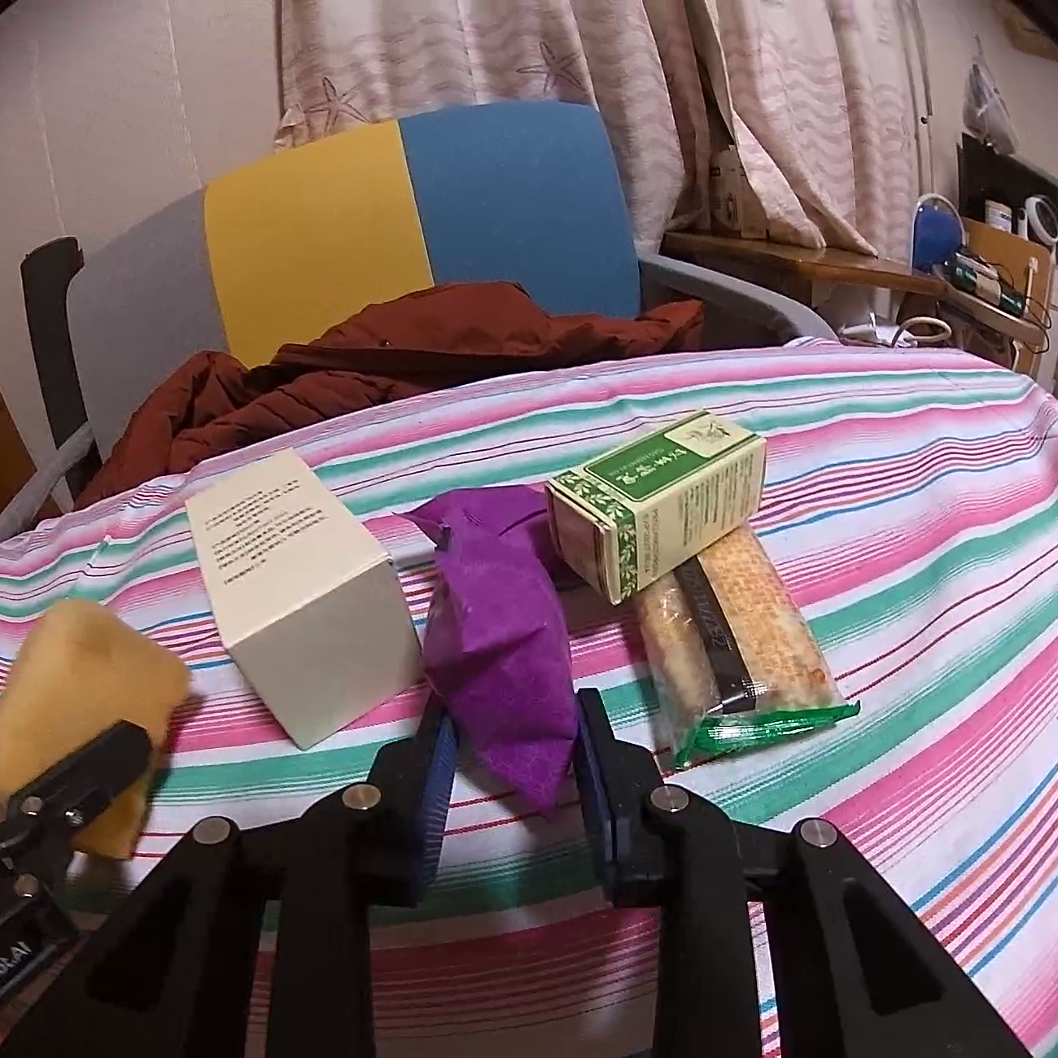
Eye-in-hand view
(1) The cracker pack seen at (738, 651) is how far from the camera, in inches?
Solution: 5.0 inches
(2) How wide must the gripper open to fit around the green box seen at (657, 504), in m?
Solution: 0.041 meters
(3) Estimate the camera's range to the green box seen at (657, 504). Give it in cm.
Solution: 13.4 centimeters
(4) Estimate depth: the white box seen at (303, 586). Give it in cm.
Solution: 12.2 centimeters
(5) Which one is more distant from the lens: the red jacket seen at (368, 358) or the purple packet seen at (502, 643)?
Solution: the red jacket
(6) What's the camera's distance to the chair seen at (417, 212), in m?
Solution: 0.681 meters
